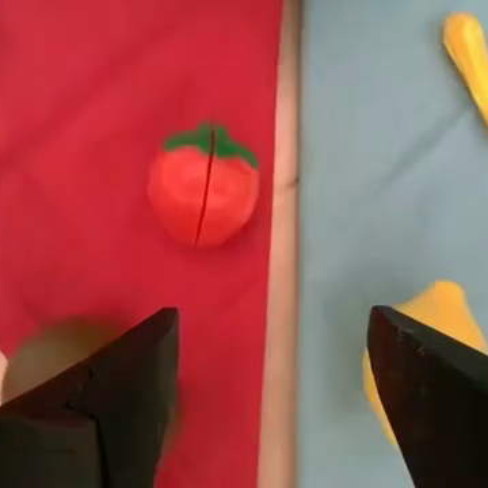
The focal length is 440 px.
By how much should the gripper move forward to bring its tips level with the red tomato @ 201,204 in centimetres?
6 cm

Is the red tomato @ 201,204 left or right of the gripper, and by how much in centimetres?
left: 2 cm

